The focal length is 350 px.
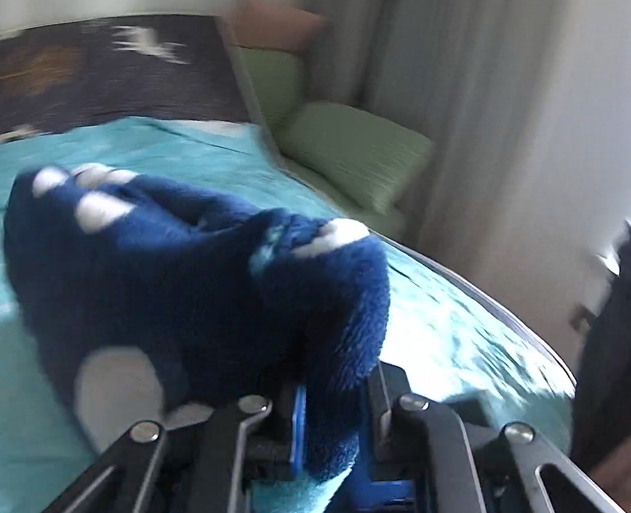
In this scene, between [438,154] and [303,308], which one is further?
[438,154]

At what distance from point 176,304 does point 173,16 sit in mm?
1367

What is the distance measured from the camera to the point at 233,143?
0.990m

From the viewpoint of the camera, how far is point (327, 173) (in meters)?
1.126

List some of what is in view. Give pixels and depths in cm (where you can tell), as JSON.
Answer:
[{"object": "navy fleece garment", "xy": [186, 276]}, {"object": "dark patterned headboard", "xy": [59, 76], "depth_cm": 73.0}, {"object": "pale curtain", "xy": [507, 87], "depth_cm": 91.5}]

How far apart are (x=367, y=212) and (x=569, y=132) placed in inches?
28.67

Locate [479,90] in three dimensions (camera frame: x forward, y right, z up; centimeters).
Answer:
(97.5, 53.3, 54.5)

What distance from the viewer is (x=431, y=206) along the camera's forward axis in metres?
1.230

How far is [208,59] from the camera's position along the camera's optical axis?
105.4cm

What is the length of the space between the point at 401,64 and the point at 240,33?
63.4 centimetres

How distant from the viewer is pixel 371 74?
4.036 feet

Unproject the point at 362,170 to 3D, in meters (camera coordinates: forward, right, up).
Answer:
(1.062, 0.145, 0.266)

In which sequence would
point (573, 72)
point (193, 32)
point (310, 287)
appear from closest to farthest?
point (310, 287) → point (573, 72) → point (193, 32)

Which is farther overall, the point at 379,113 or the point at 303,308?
the point at 379,113

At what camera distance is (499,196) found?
3.419 feet

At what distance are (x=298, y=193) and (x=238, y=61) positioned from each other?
0.651 meters

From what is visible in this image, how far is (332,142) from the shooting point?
3.795 feet

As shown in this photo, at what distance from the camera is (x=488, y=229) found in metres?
1.100
